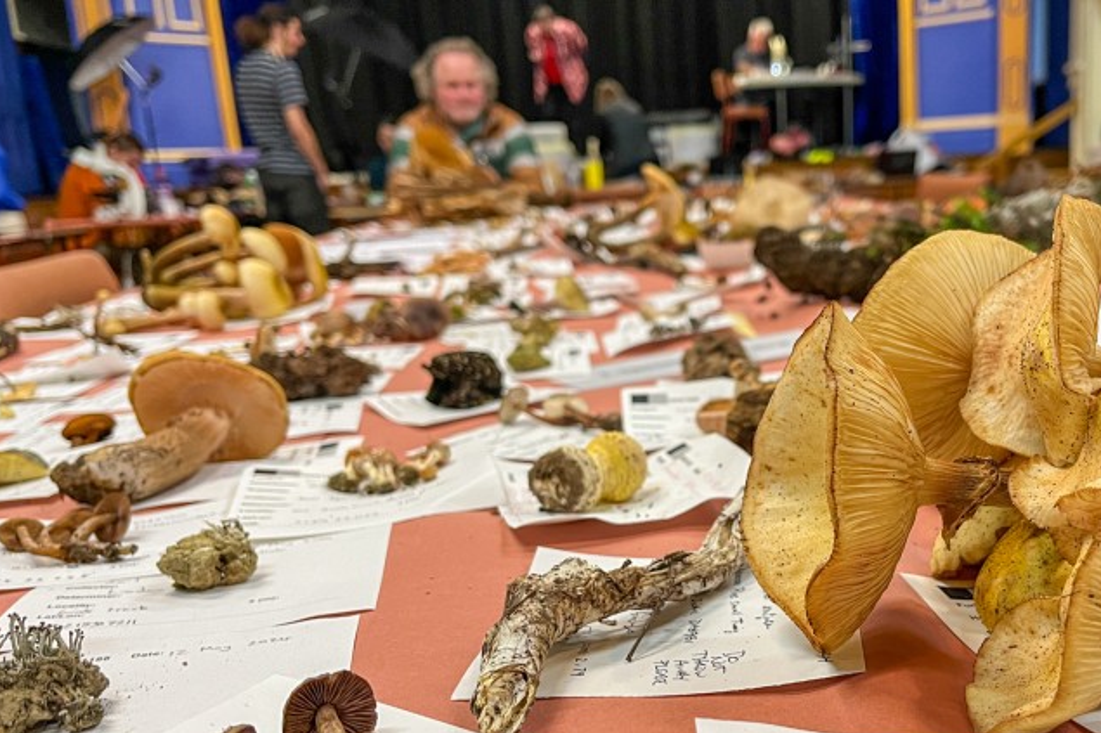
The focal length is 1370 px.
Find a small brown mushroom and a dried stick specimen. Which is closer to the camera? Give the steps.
Small brown mushroom: at (182, 427), depth ≈ 61.7 cm
Dried stick specimen: at (585, 607), depth ≈ 42.6 cm
Depths: 42.6 < 61.7
Closer to the camera: dried stick specimen
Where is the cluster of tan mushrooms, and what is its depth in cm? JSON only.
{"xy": [1065, 470], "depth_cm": 35.0}
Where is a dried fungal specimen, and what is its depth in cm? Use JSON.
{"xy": [73, 532], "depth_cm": 54.1}
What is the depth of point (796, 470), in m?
0.388
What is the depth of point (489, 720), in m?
0.378
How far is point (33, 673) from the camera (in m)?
0.394
